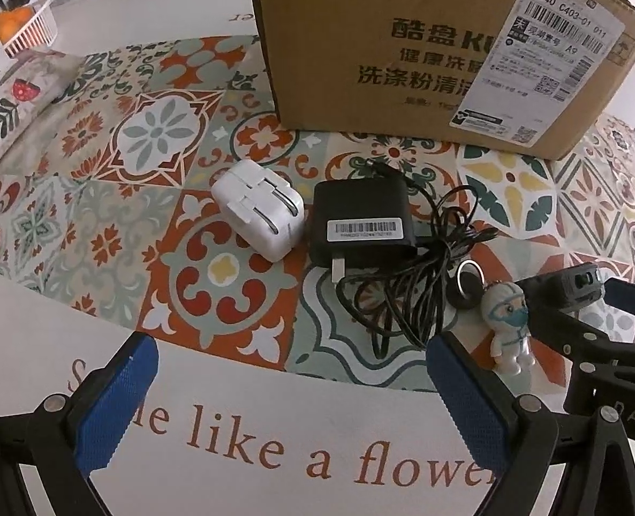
the small figure keychain depth from viewpoint: 0.150 metres
depth to the spot at pixel (217, 503): 0.141 metres
distance from camera to the white charger: 0.152 metres
the spot at pixel (234, 468) z-depth: 0.149 metres
